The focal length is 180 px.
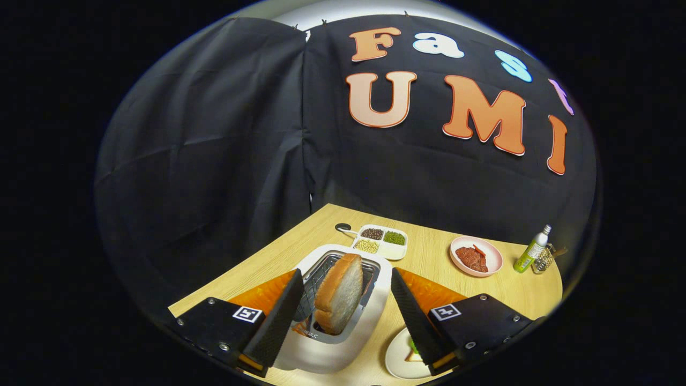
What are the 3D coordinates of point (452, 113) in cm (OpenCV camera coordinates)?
(40.7, -38.7, 51.8)

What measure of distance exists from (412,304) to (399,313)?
28.2 centimetres

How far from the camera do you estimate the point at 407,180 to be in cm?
74.2

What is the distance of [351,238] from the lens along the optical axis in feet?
1.811

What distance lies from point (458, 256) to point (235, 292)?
0.628 m

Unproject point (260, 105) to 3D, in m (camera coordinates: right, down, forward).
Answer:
(-0.390, -0.486, 0.604)

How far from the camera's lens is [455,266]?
16.64 inches

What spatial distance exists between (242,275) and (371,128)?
80.0cm

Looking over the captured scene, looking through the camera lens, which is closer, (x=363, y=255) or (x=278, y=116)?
(x=363, y=255)

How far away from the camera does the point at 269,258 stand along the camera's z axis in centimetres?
41.8

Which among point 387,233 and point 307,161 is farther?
point 307,161

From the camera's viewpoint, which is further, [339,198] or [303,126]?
[339,198]

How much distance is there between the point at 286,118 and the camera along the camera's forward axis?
751mm

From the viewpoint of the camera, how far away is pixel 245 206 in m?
0.730

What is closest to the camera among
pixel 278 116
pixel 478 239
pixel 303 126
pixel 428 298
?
pixel 428 298

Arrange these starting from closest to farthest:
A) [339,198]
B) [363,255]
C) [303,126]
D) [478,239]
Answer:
1. [363,255]
2. [478,239]
3. [303,126]
4. [339,198]

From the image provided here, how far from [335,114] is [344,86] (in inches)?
7.43

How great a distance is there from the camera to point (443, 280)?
0.370 meters

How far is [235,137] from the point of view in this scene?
0.570 m

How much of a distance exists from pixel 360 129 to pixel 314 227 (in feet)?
1.803

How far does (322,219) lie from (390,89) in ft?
2.306

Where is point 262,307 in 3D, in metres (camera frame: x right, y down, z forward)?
(-0.051, 0.074, 0.077)

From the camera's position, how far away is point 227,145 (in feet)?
1.819
